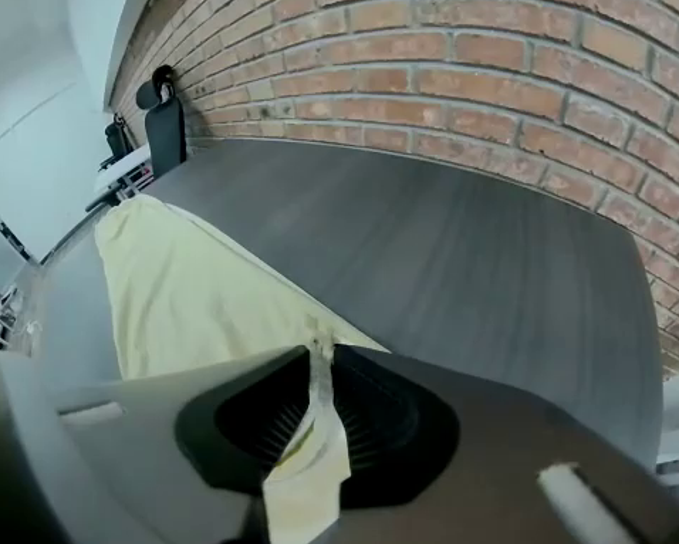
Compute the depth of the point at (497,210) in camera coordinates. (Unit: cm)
27.0 cm
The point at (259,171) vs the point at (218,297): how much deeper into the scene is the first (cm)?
19.5 cm
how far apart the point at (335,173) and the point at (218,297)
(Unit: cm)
29.4 cm
